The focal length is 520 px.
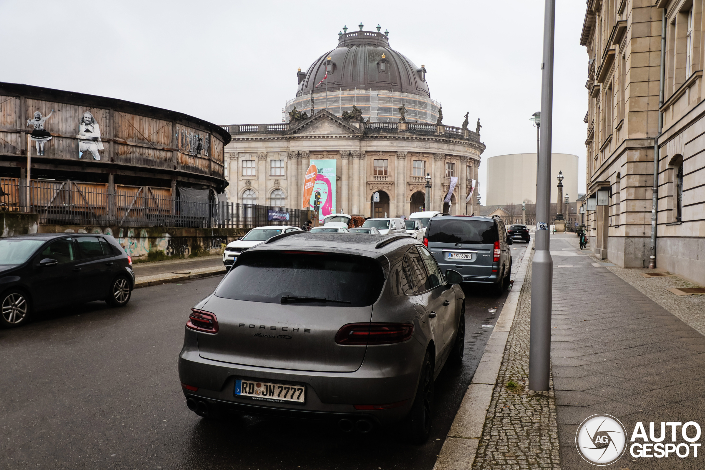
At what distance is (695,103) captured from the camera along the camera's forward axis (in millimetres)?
13453

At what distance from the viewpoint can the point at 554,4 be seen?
17.1ft

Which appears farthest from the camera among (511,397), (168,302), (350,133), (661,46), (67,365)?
(350,133)

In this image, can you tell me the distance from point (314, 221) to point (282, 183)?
26.2 meters

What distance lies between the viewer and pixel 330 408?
349 centimetres

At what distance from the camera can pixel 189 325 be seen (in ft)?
13.1

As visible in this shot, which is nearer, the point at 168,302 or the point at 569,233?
the point at 168,302

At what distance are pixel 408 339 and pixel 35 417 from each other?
129 inches

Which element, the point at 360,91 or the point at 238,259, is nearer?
the point at 238,259

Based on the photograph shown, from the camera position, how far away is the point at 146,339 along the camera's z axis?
7.47 m

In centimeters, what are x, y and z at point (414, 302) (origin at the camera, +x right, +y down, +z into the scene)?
(49, 53, 410)

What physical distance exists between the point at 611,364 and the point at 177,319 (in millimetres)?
6746

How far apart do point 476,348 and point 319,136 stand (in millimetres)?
65694

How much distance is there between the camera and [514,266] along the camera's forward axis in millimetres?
21047

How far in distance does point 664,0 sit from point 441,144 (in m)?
57.6

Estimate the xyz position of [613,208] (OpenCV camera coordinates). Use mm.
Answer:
(10693, -1104, 21391)

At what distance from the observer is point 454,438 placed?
3.97m

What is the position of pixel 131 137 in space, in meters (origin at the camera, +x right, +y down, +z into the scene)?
(-9.91, -4.39, 23.36)

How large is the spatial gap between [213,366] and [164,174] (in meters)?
22.8

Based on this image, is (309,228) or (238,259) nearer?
(238,259)

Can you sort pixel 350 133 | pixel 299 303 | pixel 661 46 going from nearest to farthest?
pixel 299 303, pixel 661 46, pixel 350 133

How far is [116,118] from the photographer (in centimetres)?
2294

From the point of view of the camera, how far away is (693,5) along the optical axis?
1434 centimetres
